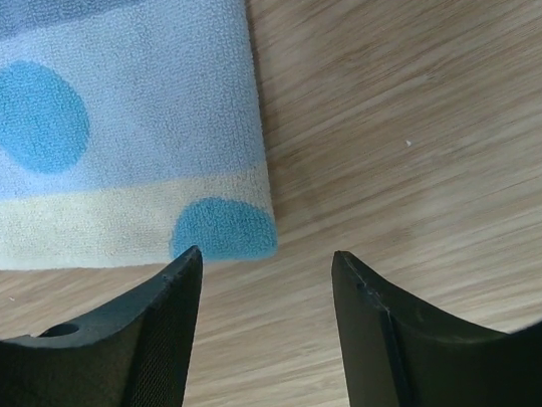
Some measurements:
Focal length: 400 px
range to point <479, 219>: 0.145 meters
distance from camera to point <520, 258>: 0.146 meters
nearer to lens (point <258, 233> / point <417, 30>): point <417, 30>
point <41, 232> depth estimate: 0.174 meters
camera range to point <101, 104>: 0.148 meters
